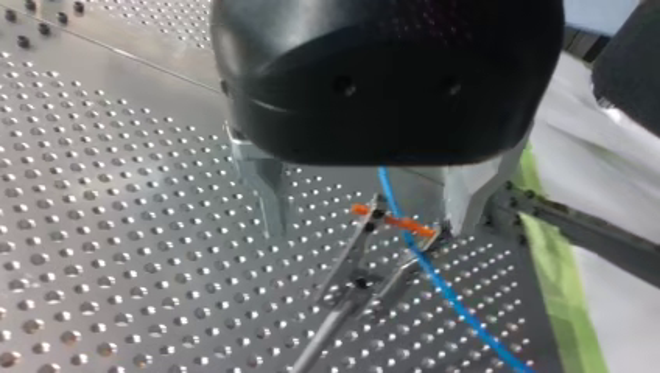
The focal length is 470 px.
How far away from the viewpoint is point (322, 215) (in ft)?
1.314

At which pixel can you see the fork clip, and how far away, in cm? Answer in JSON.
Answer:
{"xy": [352, 254], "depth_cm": 18.4}

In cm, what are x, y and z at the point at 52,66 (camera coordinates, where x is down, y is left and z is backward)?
(-11.5, 24.1, -40.3)

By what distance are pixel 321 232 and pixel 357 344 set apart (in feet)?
0.322

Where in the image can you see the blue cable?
(436,280)

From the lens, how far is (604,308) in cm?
45.9

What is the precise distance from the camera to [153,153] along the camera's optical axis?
37.6cm

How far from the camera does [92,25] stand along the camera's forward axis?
46.4cm

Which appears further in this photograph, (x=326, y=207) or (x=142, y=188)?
(x=326, y=207)

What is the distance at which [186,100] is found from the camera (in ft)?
1.440

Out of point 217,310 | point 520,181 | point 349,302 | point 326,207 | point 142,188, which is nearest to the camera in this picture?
point 349,302

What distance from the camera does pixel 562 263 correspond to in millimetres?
480

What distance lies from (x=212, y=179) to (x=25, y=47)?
0.204m

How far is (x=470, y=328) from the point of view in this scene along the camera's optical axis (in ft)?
1.225

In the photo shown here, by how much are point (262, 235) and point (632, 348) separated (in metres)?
0.354

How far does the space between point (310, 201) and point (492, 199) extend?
0.737 ft

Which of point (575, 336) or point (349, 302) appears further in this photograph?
point (575, 336)

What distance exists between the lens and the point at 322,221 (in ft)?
1.308

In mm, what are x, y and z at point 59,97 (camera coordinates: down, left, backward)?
(-85, 224, -385)
